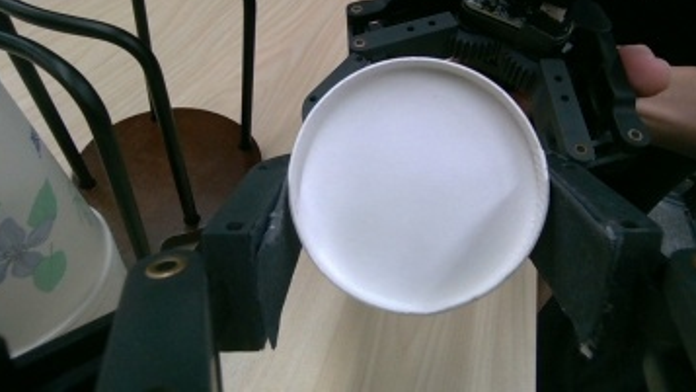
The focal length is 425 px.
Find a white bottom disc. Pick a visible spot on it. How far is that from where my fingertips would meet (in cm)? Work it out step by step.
Where the fingertips would meet: at (408, 186), depth ≈ 11.4 cm
White bottom disc: at (418, 182), depth ≈ 8.7 cm
Ahead = object depth - fingertip depth = 8.7 - 11.4 = -2.7 cm
Right of the fingertips ≈ 0.0 cm
Down from the fingertips ≈ -0.3 cm
Straight-line distance = √(ahead² + right² + down²) = √((-2.7)² + 0.0² + (-0.3)²) = 2.7 cm
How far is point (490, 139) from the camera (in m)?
0.09
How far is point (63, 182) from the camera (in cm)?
13.8
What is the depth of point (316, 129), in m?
0.09
